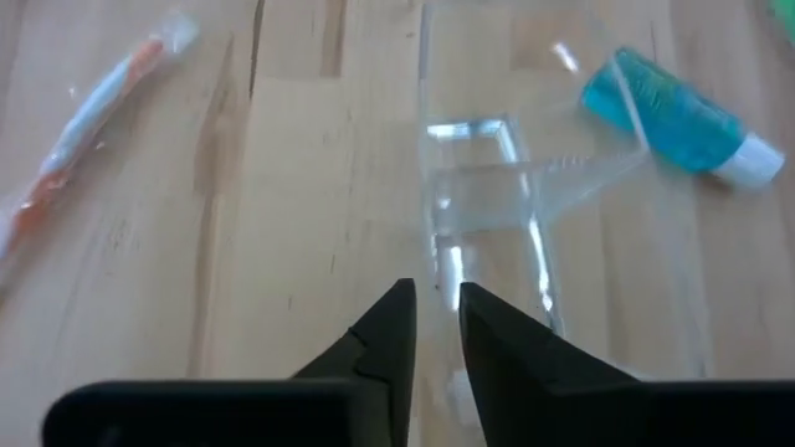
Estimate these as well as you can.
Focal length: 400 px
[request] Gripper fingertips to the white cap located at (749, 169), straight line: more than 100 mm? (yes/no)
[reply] yes
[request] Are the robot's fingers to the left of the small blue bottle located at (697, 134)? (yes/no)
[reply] yes
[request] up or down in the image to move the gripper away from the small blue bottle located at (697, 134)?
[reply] down
